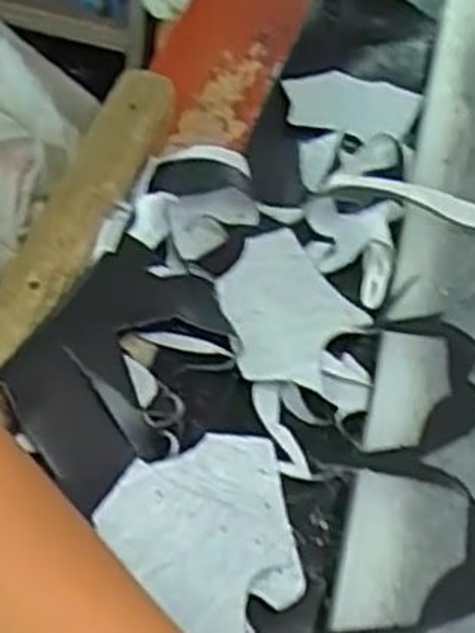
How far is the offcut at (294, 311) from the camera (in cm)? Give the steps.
Endpoints: (218, 279), (320, 390)
Real size: about 10.3 cm
Size in pixels = sqrt((320 - 218)^2 + (390 - 279)^2) = 151 px
Focal length: about 890 px
Depth = focal length * real size / size in pixels = 890 * 10.3 / 151 = 60.7 cm
